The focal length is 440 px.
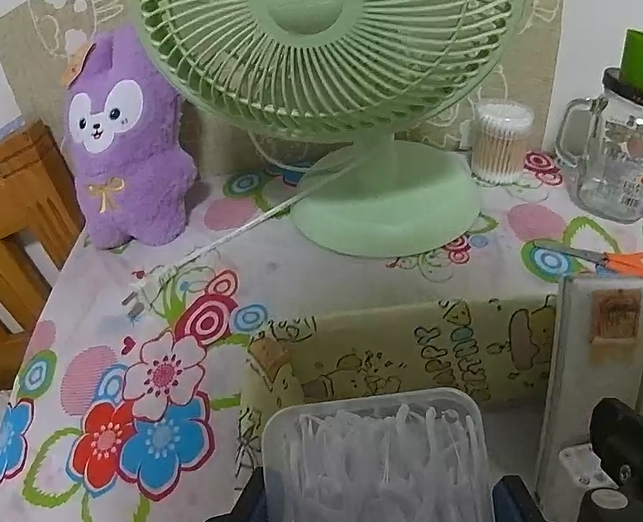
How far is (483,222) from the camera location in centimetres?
37.0

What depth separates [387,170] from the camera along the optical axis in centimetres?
37.0

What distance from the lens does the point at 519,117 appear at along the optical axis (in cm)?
37.3

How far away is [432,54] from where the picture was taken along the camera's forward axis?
20.5cm

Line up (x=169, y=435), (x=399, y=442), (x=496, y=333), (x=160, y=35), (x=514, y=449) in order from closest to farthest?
(x=399, y=442) < (x=496, y=333) < (x=514, y=449) < (x=160, y=35) < (x=169, y=435)

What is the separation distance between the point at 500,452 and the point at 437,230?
0.644 feet

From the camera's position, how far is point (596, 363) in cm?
15.7

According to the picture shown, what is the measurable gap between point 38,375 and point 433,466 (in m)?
0.363

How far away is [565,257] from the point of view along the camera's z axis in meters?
0.328

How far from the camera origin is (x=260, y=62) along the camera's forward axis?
8.58 inches

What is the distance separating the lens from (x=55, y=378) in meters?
0.315

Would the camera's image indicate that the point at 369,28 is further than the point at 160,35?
No

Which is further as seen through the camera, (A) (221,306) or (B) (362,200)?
(B) (362,200)

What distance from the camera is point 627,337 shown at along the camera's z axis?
15.4 centimetres

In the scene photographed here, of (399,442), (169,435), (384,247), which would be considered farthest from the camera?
(384,247)

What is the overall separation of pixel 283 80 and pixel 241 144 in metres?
0.260

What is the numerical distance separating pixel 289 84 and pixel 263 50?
0.088 ft

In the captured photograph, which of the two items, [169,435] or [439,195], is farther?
[439,195]

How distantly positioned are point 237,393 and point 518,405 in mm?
178

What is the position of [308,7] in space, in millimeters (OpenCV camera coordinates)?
(-11, -124, 187)

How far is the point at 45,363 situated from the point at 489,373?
359 millimetres

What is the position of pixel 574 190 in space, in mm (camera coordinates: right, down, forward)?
(246, -83, 383)

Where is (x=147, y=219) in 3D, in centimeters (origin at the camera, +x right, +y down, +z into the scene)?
(-16.6, -4.6, 39.6)
